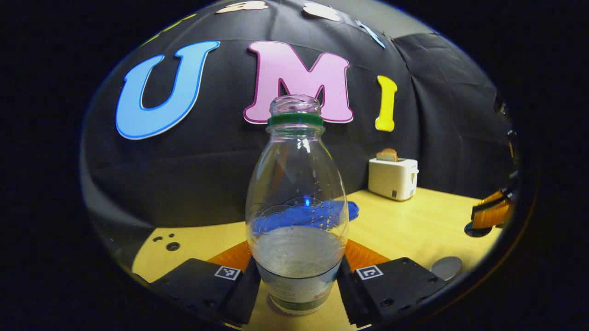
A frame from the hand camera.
<question>What's the camera depth reading for the spot at 350,139?
Options: 348mm | 494mm</question>
<answer>348mm</answer>
<question>which of the spot at 402,144 and the spot at 225,146 does the camera see from farther away
Options: the spot at 402,144 | the spot at 225,146</question>
<answer>the spot at 402,144</answer>
<question>Tell me by how much the spot at 236,219 is farther from the camera than the spot at 357,253.
Options: 79mm | 170mm | 116mm</question>
<answer>170mm</answer>
<question>How much is the distance from the spot at 375,133 to the spot at 357,253?
Options: 411mm | 91mm | 193mm</question>
<answer>411mm</answer>
<question>Is the spot at 222,222 nearer the camera than the spot at 375,133, or is it the reverse?
Options: the spot at 222,222 | the spot at 375,133</question>
<answer>the spot at 222,222</answer>
<question>How far does the spot at 236,219 sit from the spot at 350,139?
Options: 334mm | 152mm</question>
<answer>334mm</answer>
